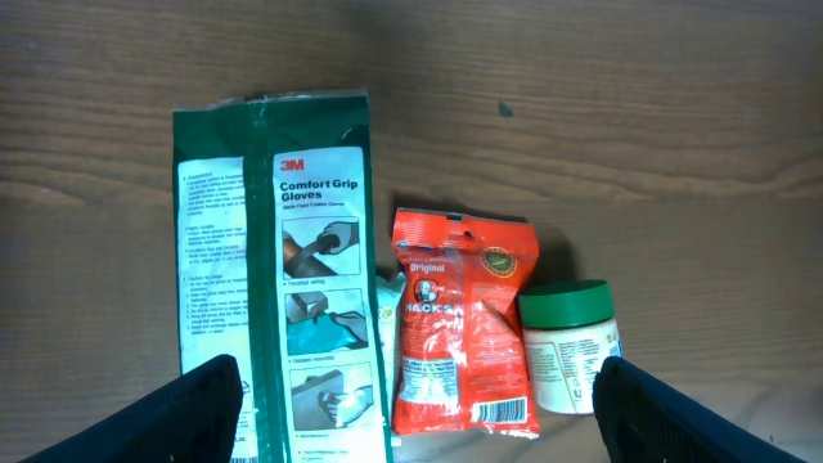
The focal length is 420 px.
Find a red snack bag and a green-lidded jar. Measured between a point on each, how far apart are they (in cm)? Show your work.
Red snack bag: at (467, 256), depth ≈ 30.2 cm
Green-lidded jar: at (567, 309), depth ≈ 28.2 cm
Gap across the image ≈ 7.4 cm
Depth gap = 30.2 − 28.2 = 2.0 cm
Distance = √(gap across the image² + depth gap²) = √(7.4² + 2.0²) = 7.7 cm
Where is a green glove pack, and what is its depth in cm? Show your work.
Location: (273, 161)
Opposite edges: (179, 289), (372, 275)
Apparent size = √((372 − 179)² + (289 − 275)²) = 194 px
True size ≈ 12.9 cm
Depth = focal length × true size / apparent size = 420 × 12.9 / 194 = 27.9 cm
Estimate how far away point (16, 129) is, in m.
0.276
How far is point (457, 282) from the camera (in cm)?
29.2
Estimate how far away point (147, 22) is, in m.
0.299
